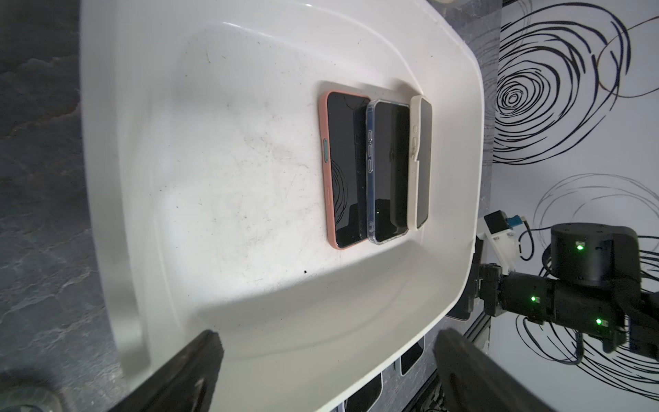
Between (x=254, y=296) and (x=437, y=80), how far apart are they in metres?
0.305

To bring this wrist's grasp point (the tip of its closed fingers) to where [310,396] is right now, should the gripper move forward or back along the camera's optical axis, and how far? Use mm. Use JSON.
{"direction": "forward", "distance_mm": 64}

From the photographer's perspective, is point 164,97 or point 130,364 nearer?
point 130,364

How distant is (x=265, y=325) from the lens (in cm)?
20.4

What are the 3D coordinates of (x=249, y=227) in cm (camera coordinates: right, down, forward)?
(-6.3, 1.4, 18.8)

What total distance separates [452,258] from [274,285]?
0.805ft

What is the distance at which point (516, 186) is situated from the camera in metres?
0.585

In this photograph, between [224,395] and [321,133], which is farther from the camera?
[321,133]

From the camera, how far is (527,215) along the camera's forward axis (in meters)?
0.577

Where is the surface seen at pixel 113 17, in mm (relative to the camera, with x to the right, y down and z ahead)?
(-70, -58, 75)

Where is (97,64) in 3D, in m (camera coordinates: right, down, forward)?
(-0.073, -0.043, 0.073)

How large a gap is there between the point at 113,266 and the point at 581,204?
2.497ft

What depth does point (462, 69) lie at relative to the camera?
26.1cm

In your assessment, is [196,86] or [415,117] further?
[415,117]

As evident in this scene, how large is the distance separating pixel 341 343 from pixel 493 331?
2.291 feet

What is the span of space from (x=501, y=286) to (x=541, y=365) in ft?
1.596

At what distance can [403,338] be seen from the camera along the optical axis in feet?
0.724

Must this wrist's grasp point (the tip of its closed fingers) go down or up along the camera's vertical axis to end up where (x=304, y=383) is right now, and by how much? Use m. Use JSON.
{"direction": "down", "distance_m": 0.069}

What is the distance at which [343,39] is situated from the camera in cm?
20.6

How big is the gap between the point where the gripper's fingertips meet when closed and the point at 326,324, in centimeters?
14.0

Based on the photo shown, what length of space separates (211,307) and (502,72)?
2.519 feet

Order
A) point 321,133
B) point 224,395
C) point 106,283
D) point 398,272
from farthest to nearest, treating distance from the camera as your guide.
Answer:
point 398,272 > point 321,133 > point 224,395 > point 106,283

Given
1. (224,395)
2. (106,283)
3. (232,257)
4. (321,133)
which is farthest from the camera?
(321,133)

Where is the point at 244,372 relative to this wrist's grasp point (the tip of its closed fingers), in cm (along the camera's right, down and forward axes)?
(-6.0, 6.0, 7.1)

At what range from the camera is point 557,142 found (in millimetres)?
519

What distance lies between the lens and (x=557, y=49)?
500 millimetres

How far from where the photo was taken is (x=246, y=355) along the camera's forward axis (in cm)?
17.9
